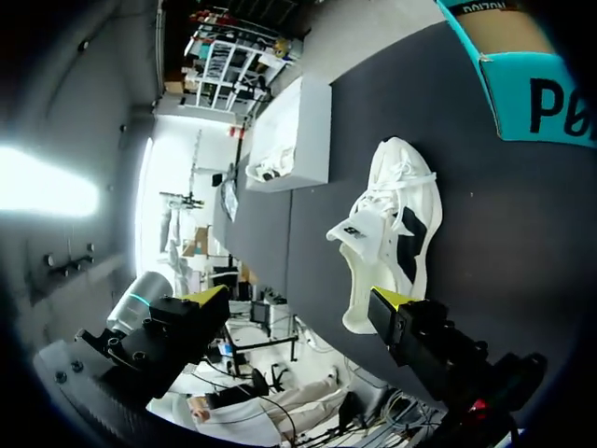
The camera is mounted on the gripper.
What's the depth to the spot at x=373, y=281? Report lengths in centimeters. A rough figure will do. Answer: 24 cm
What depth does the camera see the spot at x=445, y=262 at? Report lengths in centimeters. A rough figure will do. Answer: 22 cm
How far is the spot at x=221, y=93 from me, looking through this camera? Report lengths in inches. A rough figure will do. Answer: 148 in
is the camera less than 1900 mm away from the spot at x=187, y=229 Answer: No
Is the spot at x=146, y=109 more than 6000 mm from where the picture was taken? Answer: No
